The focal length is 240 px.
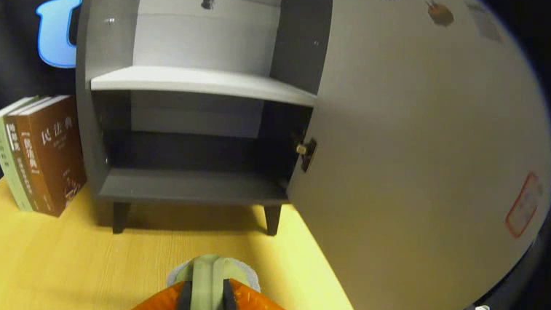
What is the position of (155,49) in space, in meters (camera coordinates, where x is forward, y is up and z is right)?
(0.469, 0.308, -0.272)

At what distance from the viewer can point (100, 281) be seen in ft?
0.794

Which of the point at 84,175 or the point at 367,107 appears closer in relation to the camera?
the point at 367,107

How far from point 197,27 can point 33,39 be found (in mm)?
532

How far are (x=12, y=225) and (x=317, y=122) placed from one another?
0.654m

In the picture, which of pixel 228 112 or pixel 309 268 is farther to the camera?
pixel 228 112

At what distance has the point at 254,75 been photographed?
573 mm

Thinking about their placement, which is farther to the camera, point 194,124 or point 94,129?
point 194,124

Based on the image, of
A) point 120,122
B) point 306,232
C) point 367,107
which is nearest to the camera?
point 367,107

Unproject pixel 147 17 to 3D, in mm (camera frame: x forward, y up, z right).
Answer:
(418, 400, -274)

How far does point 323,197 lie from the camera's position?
0.329 metres

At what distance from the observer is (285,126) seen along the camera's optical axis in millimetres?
486

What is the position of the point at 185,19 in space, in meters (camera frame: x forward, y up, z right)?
(0.456, 0.390, -0.187)

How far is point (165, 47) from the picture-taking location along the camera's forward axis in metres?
0.476

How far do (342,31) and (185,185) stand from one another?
1.250 ft

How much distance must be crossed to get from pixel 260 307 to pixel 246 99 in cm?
56.0

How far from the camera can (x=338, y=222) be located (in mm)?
293

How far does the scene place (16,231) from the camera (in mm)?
218

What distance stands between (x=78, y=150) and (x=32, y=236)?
259mm

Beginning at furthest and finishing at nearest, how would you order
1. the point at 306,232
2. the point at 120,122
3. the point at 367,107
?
the point at 306,232 > the point at 120,122 > the point at 367,107

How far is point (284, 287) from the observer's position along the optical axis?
363 millimetres

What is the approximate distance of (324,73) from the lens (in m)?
0.346

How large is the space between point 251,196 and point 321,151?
14.6 centimetres
